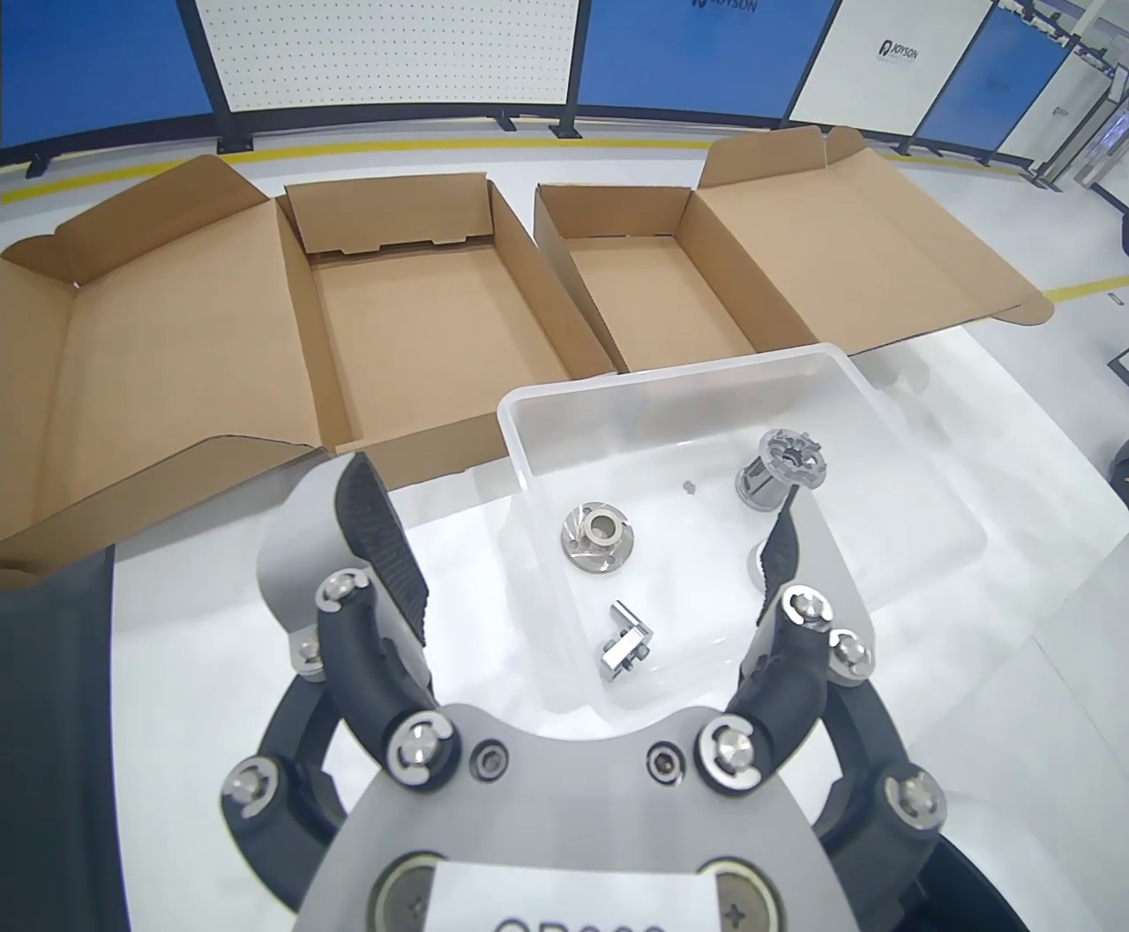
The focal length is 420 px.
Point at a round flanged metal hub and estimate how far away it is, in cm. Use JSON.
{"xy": [601, 537], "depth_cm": 32.8}
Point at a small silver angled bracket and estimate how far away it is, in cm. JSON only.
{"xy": [624, 642], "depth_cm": 28.0}
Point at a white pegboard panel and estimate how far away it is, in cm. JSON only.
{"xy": [387, 52], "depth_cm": 140.8}
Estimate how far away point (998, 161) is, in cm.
317.3
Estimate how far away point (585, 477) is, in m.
0.36
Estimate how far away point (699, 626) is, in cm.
31.2
